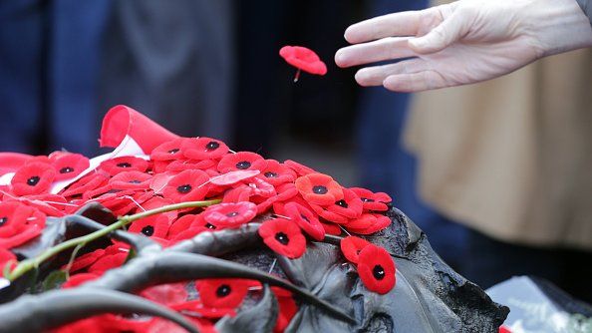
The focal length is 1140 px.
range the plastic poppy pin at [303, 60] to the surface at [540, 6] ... 240 mm
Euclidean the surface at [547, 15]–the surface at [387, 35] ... 141 mm
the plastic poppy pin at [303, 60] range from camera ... 894 mm
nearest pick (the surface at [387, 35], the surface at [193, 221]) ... the surface at [193, 221]
